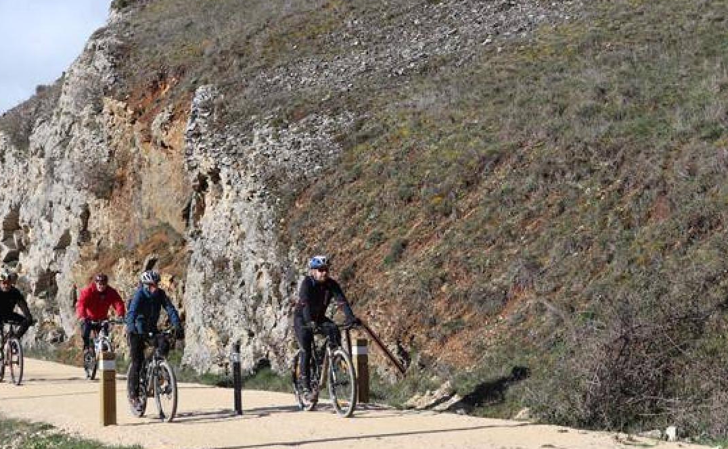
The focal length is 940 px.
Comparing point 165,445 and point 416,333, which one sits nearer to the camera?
point 165,445

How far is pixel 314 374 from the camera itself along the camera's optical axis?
12769 millimetres

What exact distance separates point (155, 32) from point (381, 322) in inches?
878

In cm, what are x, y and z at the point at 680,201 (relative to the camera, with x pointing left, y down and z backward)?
(-488, -35, -1460)

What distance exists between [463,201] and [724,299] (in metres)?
7.31

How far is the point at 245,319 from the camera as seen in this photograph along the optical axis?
19.9 meters

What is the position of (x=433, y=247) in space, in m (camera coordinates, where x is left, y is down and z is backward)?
(-1.30, 0.43, -17.71)

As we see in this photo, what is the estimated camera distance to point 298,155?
2333 centimetres

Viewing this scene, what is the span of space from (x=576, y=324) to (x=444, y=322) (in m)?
3.04

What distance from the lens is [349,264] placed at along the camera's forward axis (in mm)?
18681

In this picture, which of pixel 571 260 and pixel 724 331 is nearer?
pixel 724 331

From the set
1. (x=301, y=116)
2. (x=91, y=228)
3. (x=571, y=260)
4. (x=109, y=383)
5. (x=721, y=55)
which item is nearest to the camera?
(x=109, y=383)

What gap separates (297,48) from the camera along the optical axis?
31.0m

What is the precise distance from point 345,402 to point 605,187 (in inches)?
263

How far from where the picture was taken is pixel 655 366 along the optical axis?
441 inches

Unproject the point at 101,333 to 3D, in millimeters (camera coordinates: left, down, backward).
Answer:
(4911, 2034, -17517)

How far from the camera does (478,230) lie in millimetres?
17304

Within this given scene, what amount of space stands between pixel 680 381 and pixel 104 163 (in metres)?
23.2

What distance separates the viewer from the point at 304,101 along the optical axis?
26.2m

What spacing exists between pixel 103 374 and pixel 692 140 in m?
10.6

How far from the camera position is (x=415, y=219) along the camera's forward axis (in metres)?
18.9

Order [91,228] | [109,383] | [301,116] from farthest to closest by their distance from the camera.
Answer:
[91,228] → [301,116] → [109,383]

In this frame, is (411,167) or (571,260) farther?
(411,167)
